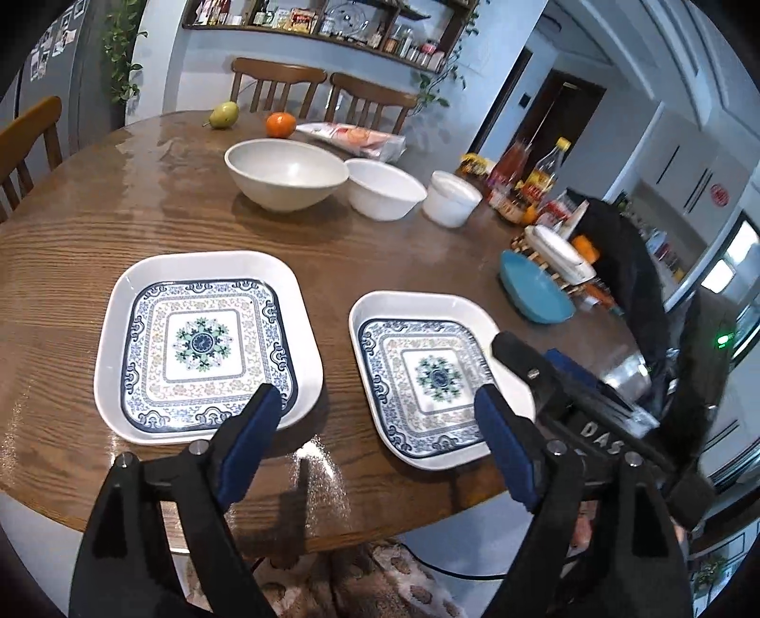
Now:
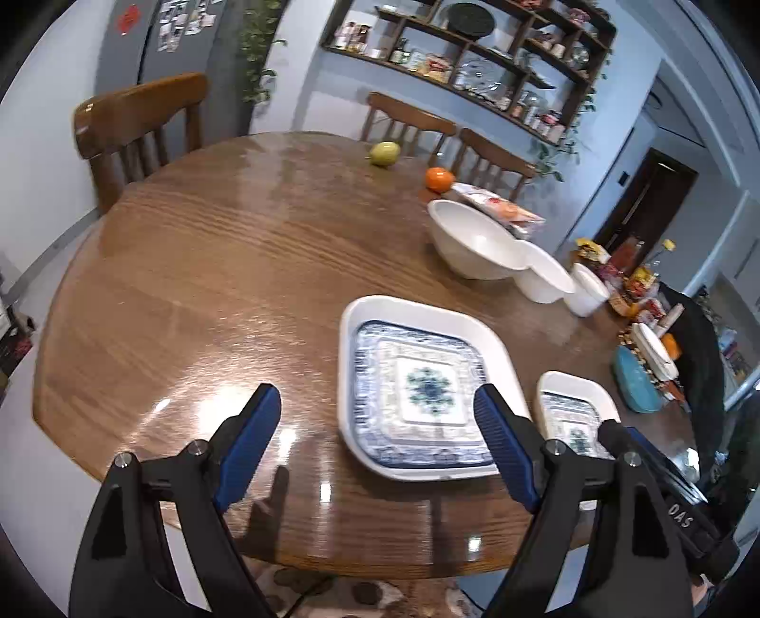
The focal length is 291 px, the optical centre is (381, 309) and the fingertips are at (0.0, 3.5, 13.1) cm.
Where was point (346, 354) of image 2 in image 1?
[110, 325]
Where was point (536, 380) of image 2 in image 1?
[353, 305]
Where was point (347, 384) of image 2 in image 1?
[110, 354]
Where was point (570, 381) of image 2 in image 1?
[417, 300]
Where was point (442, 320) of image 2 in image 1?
[225, 264]
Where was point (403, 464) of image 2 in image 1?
[165, 428]
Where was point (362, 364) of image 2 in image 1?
[136, 331]
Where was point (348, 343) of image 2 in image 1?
[123, 313]
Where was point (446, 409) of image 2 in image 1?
[219, 360]
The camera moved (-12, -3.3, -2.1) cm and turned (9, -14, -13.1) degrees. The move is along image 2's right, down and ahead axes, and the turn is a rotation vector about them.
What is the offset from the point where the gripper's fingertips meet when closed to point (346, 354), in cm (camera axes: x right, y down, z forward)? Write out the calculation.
Match in image 1: (110, 325)
Lens distortion: too large to triangulate
Depth ≈ 20.0 cm
Right of the camera = (x − centre x) × depth ÷ focal length = (346 − 381) × 20.0 ÷ 291 = -2.4 cm
Down from the camera = (y − centre y) × depth ÷ focal length = (354 − 309) × 20.0 ÷ 291 = 3.1 cm
Offset = (right, down, depth) − fingertips = (-2.4, 3.1, 20.0) − (0.0, 3.5, 13.1) = (-2.4, -0.4, 6.9) cm
Between the fingers? no
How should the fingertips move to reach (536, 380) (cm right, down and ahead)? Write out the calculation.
Match in image 1: (353, 305)
Lens distortion: too large to triangulate
Depth ≈ 26.9 cm
Right of the camera ≈ 16.3 cm
Down from the camera ≈ 7.5 cm
Offset = (right, down, depth) − fingertips = (16.3, 7.5, 26.9) − (0.0, 3.5, 13.1) = (16.3, 4.0, 13.8) cm
Between the fingers? no
